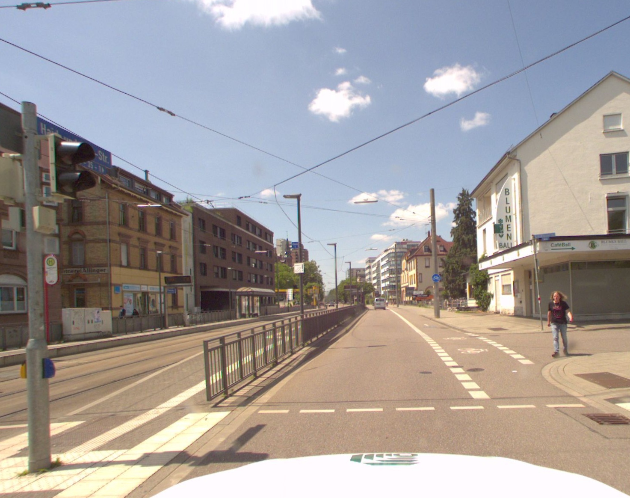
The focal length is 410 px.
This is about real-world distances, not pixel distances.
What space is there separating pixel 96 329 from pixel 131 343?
82.2 inches

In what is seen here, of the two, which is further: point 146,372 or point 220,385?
point 146,372

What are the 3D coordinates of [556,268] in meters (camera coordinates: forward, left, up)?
(22.62, -14.31, -1.05)

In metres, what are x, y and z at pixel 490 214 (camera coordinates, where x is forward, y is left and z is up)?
(30.61, -13.54, 2.70)

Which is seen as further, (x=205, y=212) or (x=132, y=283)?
(x=205, y=212)

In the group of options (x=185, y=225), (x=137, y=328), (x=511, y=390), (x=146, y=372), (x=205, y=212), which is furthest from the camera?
(x=205, y=212)

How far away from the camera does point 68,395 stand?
839 centimetres

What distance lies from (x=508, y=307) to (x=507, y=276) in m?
2.08

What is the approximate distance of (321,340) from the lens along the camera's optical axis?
548 inches

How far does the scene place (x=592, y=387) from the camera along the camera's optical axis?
5.82 metres

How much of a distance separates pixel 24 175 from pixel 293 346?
7658 mm

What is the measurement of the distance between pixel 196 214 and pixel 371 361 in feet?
167

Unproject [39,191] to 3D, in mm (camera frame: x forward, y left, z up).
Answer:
(4417, 2517, 502)

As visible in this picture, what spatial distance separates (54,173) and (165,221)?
155 feet

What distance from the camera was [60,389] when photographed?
901 cm

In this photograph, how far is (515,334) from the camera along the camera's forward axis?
14.0m

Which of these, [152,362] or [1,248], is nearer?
[152,362]

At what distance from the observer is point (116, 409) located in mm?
6558

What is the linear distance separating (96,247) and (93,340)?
2254cm

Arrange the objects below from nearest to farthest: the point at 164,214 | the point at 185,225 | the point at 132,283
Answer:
the point at 132,283
the point at 164,214
the point at 185,225

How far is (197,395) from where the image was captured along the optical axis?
6823mm

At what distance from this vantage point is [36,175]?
449cm

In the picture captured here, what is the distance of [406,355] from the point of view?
10.2 meters
